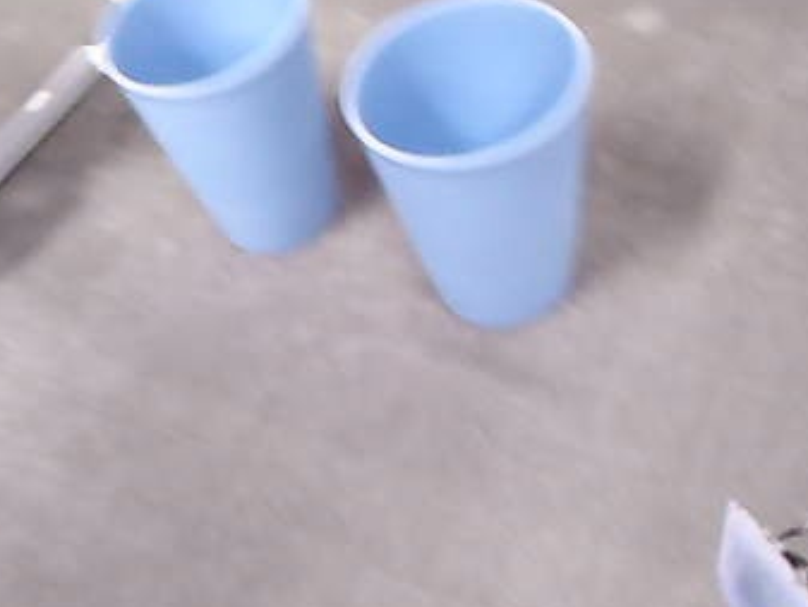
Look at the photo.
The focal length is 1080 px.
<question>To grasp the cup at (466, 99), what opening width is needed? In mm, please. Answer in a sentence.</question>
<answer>The span of the cup at (466, 99) from edge to edge is 73 mm.</answer>
